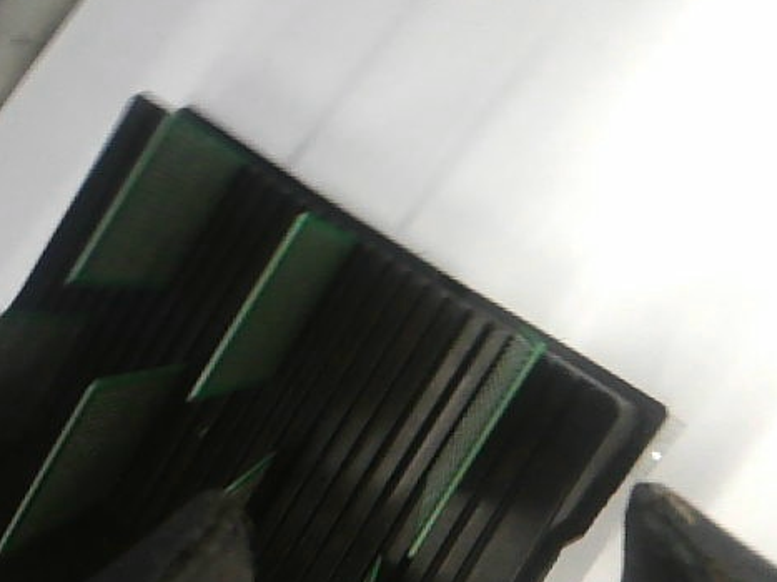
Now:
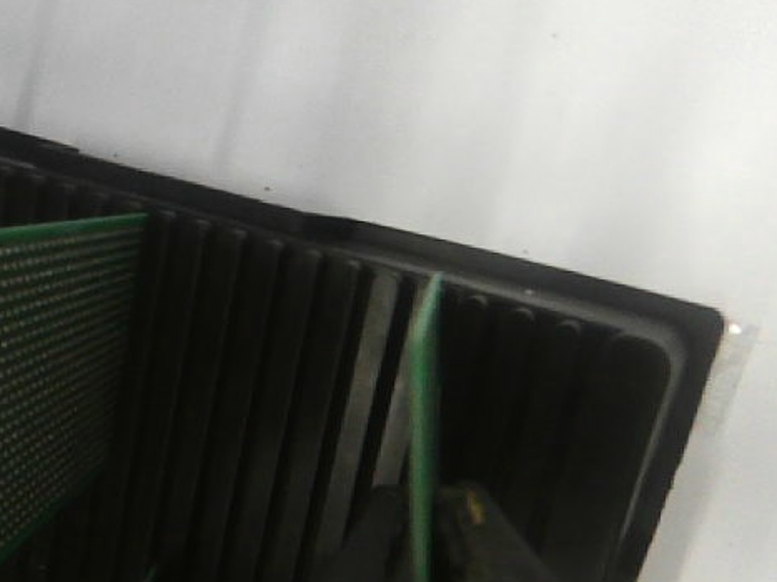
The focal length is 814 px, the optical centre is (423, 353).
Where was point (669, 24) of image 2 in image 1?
[692, 236]
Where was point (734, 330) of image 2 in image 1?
[671, 422]
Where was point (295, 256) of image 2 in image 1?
[431, 291]
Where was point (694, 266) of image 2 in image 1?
[661, 378]
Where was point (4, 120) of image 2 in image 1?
[279, 158]
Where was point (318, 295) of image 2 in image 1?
[437, 316]
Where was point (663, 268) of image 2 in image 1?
[642, 373]
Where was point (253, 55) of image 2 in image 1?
[445, 172]
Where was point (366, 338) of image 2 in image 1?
[456, 349]
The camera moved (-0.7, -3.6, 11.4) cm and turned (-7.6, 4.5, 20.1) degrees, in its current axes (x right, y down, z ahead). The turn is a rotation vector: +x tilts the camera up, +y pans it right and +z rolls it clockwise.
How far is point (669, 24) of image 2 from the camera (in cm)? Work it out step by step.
Same point in image 1: (692, 236)
Lens distortion: small
With the camera's turn undone = (692, 236) rotated by (7.6, -4.5, -20.1) degrees = (556, 52)
Disparity in x = 556 - 669 = -113 px
Pixels from centre = 556 - 423 = 133 px
Depth = (focal length · move right - pixels from centre · move ahead) / disparity = (814 · (-0.7) - 133 · 11.4) / (-113) = (-569.8 - 1516.2) / (-113) = -2086 / (-113) = 18.5 cm
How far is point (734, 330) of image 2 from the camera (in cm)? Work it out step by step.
Same point in image 1: (671, 422)
Lens distortion: small
With the camera's turn undone = (671, 422) rotated by (7.6, -4.5, -20.1) degrees = (594, 239)
Disparity in x = 594 - 734 = -140 px
Pixels from centre = 594 - 423 = 171 px
Depth = (focal length · move right - pixels from centre · move ahead) / disparity = (814 · (-0.7) - 171 · 11.4) / (-140) = (-569.8 - 1949.4) / (-140) = -2519.2 / (-140) = 18.0 cm
